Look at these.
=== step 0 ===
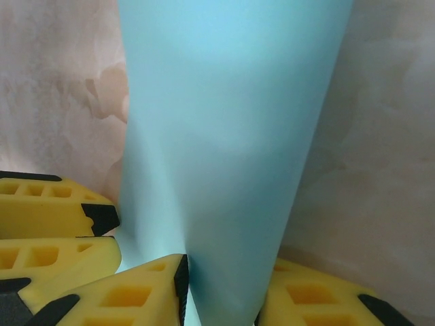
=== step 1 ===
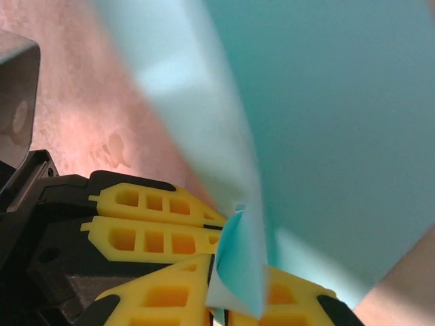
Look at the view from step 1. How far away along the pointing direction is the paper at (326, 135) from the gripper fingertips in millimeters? 12 mm
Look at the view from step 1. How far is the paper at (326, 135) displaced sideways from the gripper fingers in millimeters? right 34 mm
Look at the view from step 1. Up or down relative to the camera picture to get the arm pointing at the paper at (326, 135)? up
